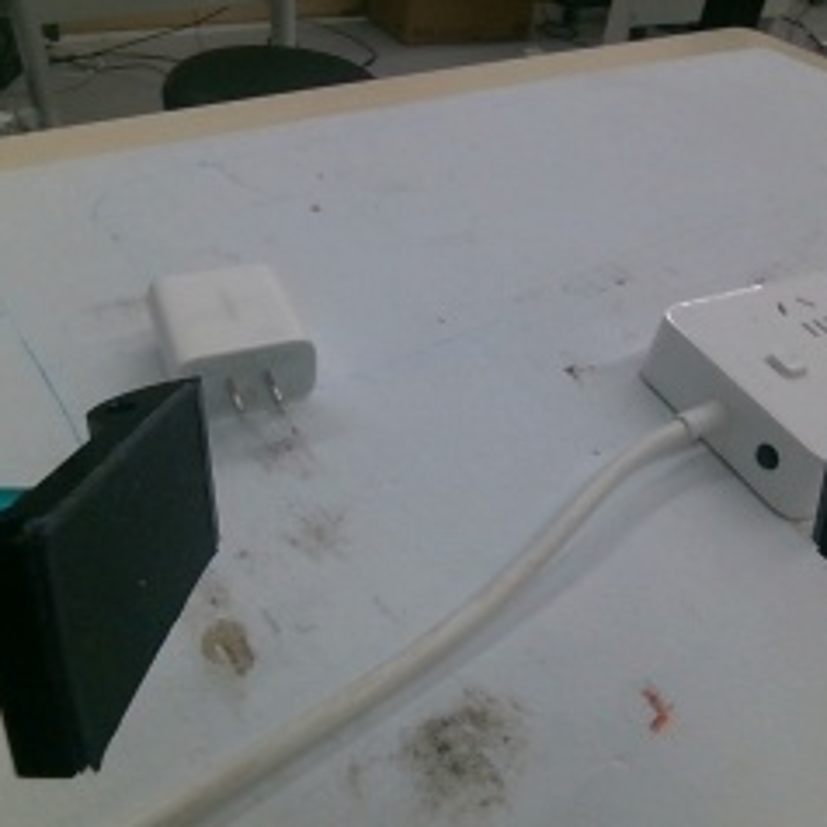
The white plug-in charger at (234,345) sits 24.0 centimeters from the camera.
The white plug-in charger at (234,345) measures 4.5 centimeters across.
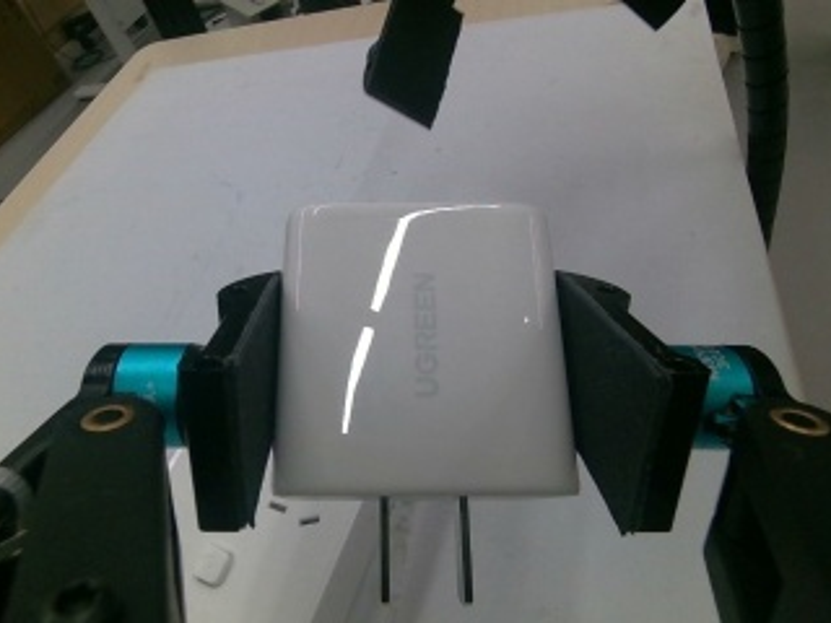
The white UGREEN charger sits 9.7 centimeters from the camera.
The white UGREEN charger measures 5.0 centimeters across.
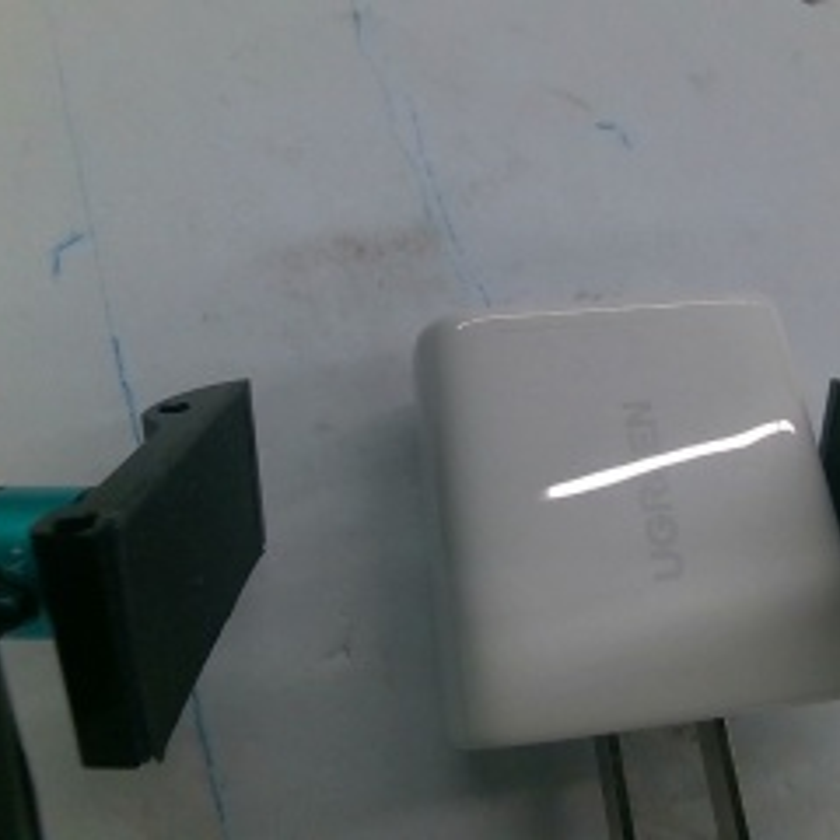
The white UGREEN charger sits 7.8 centimeters from the camera.
